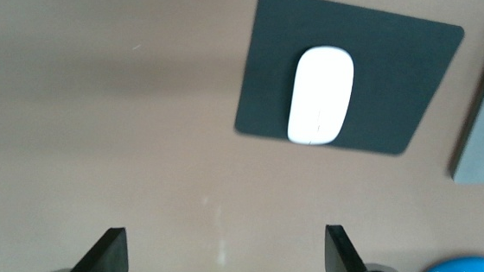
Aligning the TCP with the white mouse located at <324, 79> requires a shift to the right.
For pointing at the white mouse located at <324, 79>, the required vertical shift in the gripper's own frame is up.
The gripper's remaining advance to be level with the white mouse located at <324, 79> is 16.9cm.
